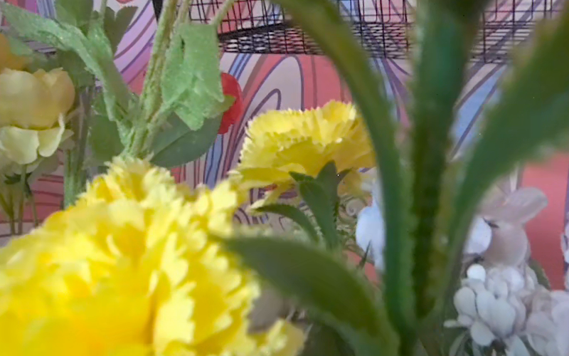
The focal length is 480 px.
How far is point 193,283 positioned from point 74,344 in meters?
0.02

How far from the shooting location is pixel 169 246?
9.9 cm

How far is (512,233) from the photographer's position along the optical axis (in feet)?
0.59

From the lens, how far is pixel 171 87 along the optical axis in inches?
9.33

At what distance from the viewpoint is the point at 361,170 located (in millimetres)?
209

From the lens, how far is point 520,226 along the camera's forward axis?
18.1cm

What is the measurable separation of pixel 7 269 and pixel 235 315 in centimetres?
4.7

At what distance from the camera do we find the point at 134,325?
9.1cm

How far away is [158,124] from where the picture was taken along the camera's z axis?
0.25 metres

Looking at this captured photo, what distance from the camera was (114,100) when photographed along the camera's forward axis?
0.821ft

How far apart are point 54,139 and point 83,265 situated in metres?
0.25

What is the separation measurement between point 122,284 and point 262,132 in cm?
11.1

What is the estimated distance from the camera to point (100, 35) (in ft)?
0.83

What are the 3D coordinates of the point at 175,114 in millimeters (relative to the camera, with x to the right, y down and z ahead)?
(-54, -32, 263)

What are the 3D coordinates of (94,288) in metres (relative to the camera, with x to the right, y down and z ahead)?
(-0.033, 0.018, 0.097)

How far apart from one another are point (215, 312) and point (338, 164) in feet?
0.41

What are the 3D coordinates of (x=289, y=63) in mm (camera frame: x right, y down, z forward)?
(8, -118, 527)

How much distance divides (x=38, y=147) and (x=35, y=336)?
0.26 metres
